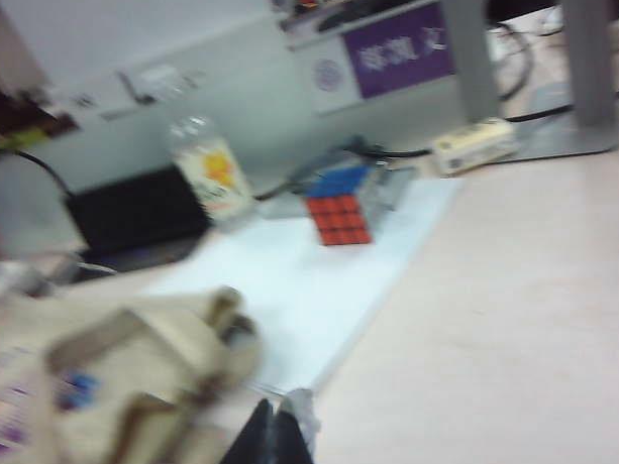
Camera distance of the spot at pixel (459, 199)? 45.4 cm
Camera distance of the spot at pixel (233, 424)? 31.9 cm
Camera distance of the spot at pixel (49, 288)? 63.5 cm
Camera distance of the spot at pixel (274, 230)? 55.0 cm
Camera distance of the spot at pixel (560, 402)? 24.4 cm
